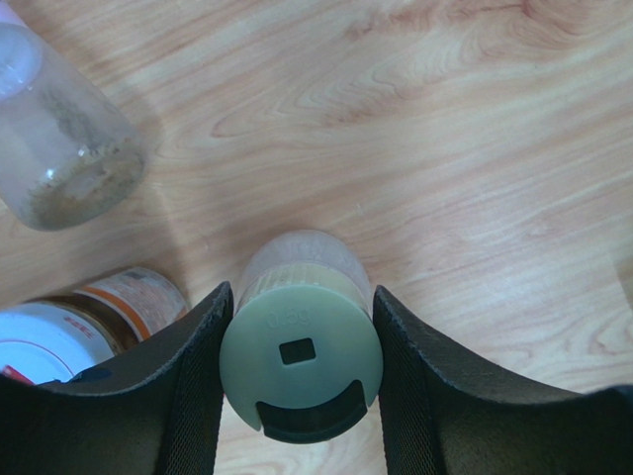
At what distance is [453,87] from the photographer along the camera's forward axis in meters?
0.217

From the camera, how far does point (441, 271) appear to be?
0.226m

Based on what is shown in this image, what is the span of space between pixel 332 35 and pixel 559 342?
20.0cm

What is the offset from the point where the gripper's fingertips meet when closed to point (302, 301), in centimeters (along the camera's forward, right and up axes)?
(-3.7, 0.1, 0.3)

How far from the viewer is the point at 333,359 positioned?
0.372ft

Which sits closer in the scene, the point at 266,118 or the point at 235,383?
the point at 235,383

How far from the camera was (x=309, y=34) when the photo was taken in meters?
0.215

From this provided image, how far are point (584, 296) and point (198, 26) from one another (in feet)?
0.802

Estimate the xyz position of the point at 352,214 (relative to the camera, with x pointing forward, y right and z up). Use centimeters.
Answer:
(22.3, 1.9, 1.2)

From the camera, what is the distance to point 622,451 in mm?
36

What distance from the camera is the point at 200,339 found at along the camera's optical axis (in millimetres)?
97

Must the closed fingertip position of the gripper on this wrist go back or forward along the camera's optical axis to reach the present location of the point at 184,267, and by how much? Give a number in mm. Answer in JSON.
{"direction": "forward", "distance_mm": 77}

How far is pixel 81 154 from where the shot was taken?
0.163 metres

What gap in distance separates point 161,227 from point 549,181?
203mm

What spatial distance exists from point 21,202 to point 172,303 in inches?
3.05

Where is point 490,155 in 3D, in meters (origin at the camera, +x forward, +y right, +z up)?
(0.220, 0.089, 0.042)

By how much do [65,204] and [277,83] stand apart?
0.376 ft

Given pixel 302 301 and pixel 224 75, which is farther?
pixel 224 75

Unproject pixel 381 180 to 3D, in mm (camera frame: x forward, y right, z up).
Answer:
(222, 33, 29)

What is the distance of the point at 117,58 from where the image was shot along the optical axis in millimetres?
216

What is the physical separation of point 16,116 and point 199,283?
0.110 metres

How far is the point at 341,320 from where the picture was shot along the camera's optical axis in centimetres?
11.3

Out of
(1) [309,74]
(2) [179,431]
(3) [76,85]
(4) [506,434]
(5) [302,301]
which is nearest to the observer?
(4) [506,434]

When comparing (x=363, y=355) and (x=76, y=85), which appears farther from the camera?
(x=76, y=85)

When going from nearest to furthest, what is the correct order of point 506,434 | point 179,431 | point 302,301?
point 506,434 → point 179,431 → point 302,301

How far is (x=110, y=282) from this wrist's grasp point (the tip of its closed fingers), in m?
0.092

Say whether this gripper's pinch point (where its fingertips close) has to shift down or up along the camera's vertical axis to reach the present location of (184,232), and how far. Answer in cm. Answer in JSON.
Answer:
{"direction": "up", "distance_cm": 2.3}
